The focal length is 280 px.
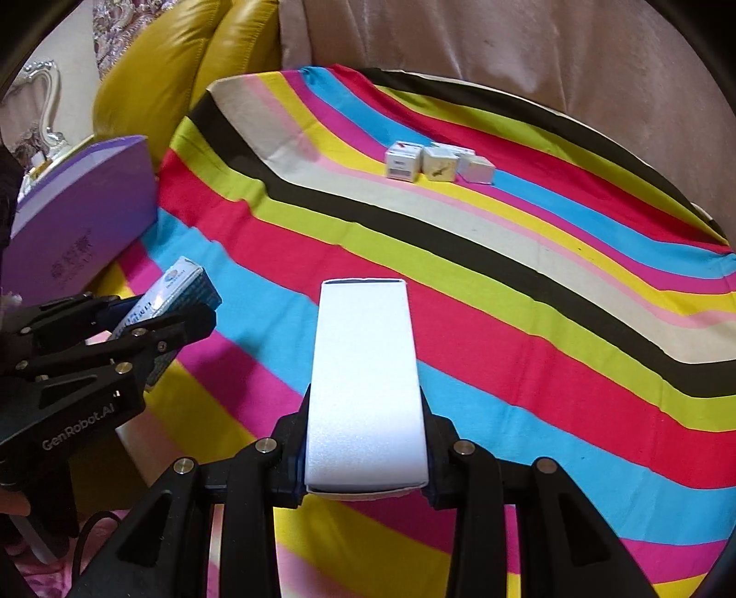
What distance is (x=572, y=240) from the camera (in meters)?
0.293

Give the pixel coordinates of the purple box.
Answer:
(77,215)

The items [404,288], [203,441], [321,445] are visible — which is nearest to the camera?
[321,445]

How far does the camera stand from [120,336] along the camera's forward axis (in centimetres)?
8.5

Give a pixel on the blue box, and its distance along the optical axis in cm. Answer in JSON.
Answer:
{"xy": [169, 299], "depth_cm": 11.6}

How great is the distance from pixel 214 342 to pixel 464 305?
7.85 inches

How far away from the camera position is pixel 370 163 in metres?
0.386

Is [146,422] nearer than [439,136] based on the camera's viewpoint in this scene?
Yes

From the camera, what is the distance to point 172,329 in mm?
107

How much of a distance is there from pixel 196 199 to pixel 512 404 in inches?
15.52

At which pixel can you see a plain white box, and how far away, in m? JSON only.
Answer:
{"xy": [365, 382], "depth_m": 0.089}

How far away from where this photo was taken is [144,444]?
0.463ft

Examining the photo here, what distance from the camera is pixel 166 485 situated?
5.1 cm

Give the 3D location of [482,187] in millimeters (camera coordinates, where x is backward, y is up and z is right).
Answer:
(-358, 186, 171)

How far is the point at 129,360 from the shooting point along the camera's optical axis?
3.12 inches

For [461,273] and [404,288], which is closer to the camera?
[404,288]

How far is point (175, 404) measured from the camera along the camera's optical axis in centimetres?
16.3

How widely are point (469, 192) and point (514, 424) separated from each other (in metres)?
0.308

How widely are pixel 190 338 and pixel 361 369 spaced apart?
0.296 feet

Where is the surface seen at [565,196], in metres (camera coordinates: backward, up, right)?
(-0.347, 0.195, 0.327)
